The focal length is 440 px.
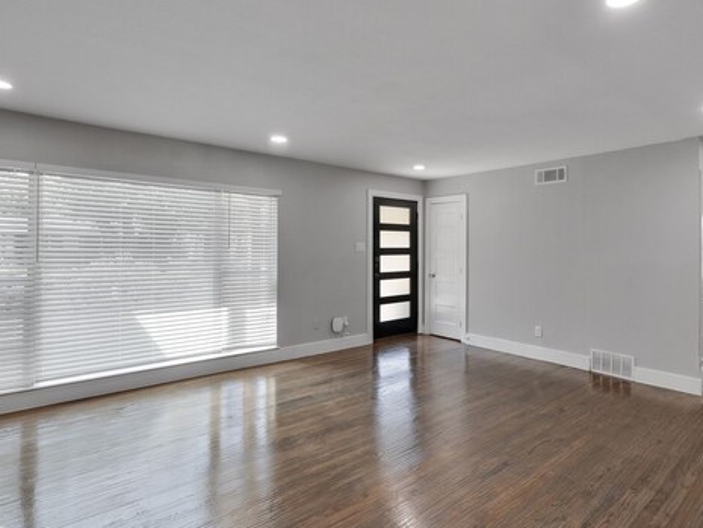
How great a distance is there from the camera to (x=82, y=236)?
4263mm

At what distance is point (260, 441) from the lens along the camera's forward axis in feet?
11.0

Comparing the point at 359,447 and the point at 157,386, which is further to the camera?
the point at 157,386

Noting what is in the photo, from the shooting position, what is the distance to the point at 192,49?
251cm

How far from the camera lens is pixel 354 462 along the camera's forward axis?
2.97 meters

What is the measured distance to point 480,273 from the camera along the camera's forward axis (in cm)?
618

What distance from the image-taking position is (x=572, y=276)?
508cm

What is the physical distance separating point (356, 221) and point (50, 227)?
347 centimetres

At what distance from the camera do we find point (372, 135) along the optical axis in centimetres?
430

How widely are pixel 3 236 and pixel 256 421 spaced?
2593mm

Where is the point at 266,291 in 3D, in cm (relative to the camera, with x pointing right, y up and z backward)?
(-100, -32, -549)

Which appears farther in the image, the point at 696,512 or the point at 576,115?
the point at 576,115

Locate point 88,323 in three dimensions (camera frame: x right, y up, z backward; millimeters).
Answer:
(-2409, -531, -4334)

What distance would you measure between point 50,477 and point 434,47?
11.3 feet

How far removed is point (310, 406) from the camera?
4026mm

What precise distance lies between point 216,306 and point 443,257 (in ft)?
11.3

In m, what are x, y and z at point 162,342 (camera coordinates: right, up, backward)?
(-1.92, -0.80, -4.78)

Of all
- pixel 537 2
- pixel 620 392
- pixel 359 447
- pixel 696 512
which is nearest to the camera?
pixel 537 2

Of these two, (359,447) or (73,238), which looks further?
(73,238)

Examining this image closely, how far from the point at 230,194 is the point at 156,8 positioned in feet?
10.3

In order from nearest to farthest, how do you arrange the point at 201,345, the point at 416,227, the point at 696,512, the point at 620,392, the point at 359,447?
the point at 696,512, the point at 359,447, the point at 620,392, the point at 201,345, the point at 416,227

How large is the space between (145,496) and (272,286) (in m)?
3.04

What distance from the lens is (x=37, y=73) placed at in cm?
298
